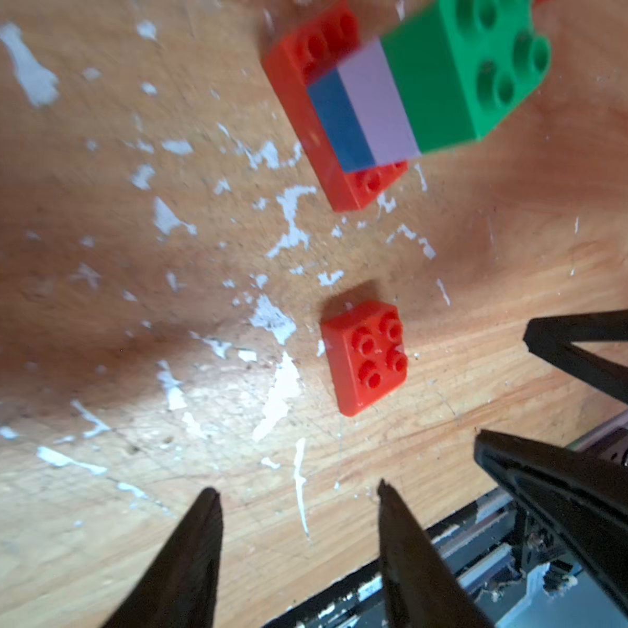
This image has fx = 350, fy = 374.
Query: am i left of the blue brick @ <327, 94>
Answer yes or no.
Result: yes
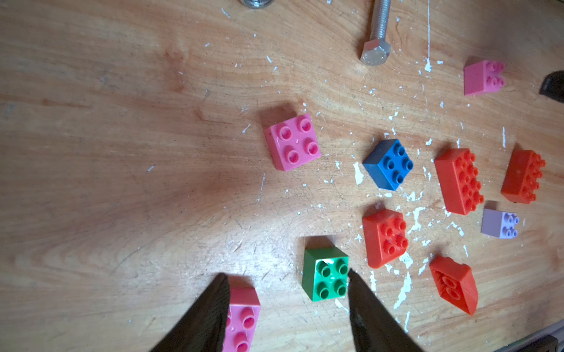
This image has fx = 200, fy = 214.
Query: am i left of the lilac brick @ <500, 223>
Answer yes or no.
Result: yes
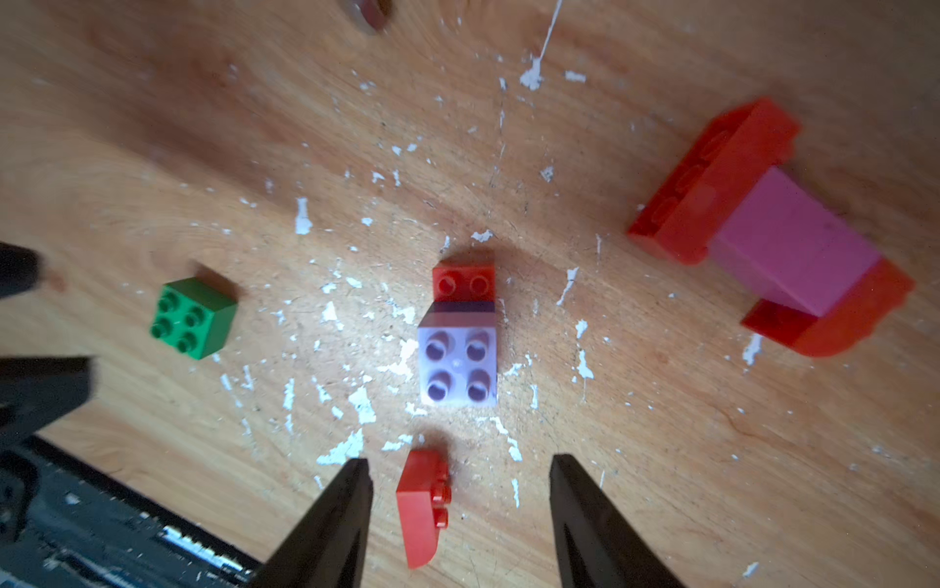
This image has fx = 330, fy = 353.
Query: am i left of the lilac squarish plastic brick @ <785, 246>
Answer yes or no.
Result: yes
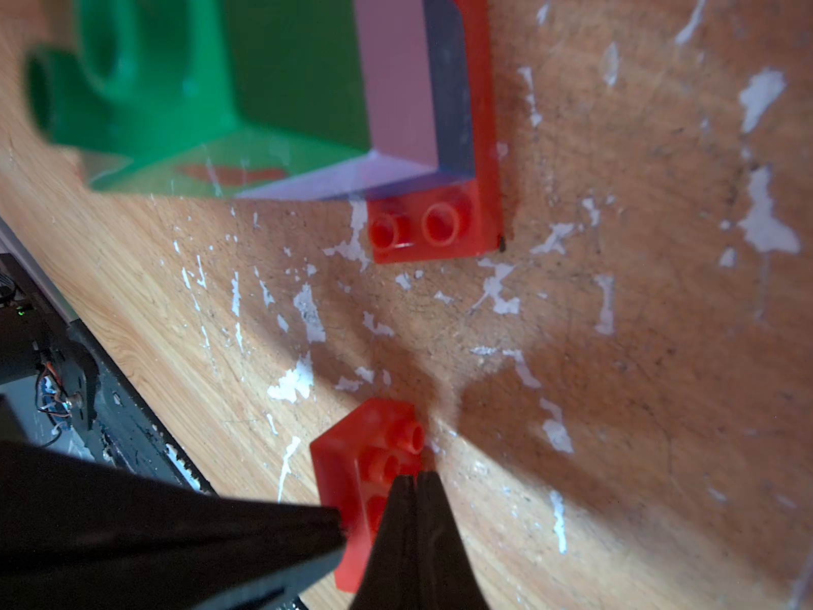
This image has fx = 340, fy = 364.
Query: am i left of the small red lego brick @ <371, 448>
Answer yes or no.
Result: no
